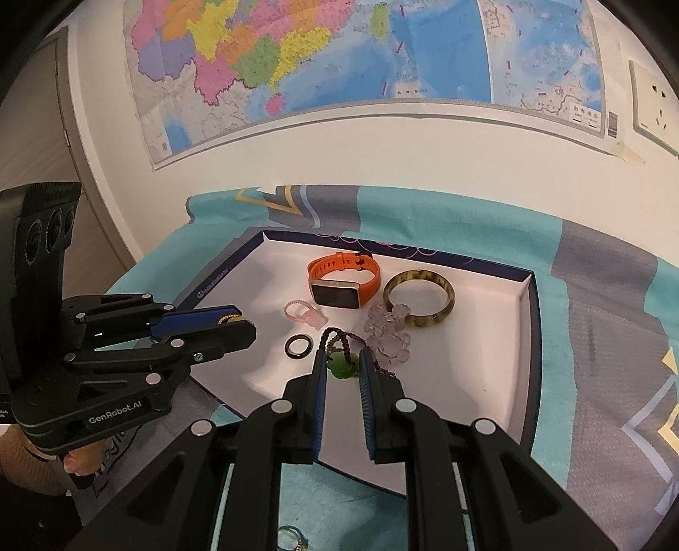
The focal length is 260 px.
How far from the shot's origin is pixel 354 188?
318 mm

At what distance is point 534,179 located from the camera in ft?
0.67

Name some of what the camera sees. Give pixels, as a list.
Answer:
- mottled bangle [419, 304]
- dark bead necklace [340, 341]
- black ring [299, 346]
- pink ring [302, 314]
- clear bead bracelet [388, 331]
- orange watch [345, 278]

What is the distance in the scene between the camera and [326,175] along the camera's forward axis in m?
0.34

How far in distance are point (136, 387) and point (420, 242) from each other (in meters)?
0.31

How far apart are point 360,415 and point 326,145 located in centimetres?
31.3

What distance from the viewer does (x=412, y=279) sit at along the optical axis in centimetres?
23.6

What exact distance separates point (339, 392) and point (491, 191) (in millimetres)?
260

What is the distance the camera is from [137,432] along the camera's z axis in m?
0.15

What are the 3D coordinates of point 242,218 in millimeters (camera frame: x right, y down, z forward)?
(-180, -138, 440)

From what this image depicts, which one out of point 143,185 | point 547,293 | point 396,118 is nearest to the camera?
point 547,293

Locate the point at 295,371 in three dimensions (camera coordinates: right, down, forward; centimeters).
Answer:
(-3.4, 5.8, 18.7)

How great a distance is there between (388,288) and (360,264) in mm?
46

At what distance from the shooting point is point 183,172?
1.583ft

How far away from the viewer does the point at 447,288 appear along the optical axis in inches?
8.44

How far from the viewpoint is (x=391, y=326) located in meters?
0.19

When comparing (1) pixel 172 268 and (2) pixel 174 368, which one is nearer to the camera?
(2) pixel 174 368

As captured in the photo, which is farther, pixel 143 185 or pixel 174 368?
pixel 143 185
